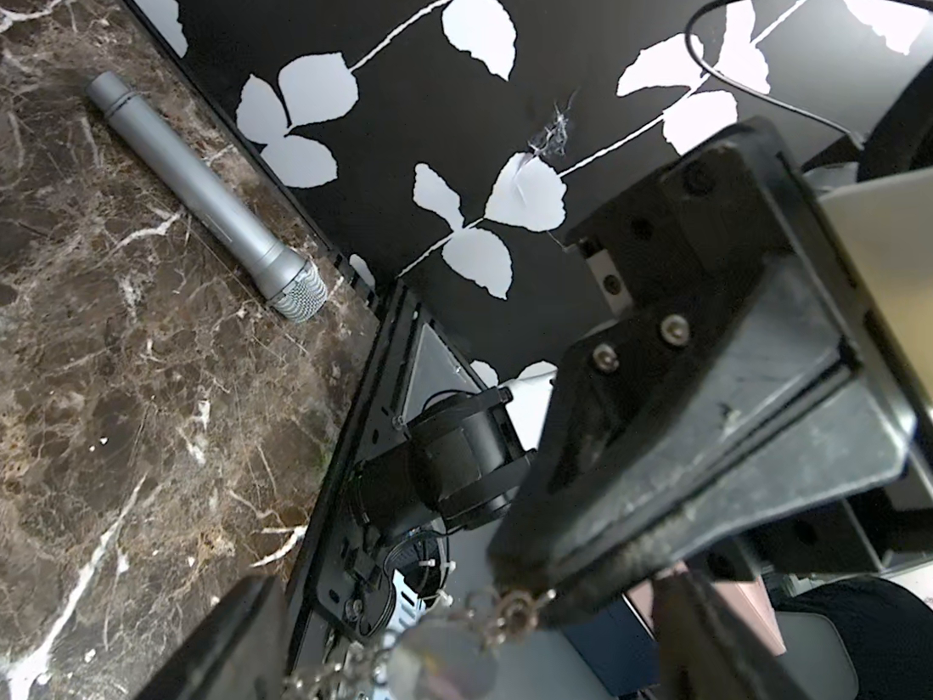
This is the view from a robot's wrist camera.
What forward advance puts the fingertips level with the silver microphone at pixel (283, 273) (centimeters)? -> Approx. 36.4 centimeters.
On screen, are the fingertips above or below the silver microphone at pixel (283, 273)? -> Below.
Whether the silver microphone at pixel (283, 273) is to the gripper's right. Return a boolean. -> false
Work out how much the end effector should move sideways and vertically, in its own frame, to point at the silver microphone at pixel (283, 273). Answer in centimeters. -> Left: 15.5 centimeters, down: 12.6 centimeters.
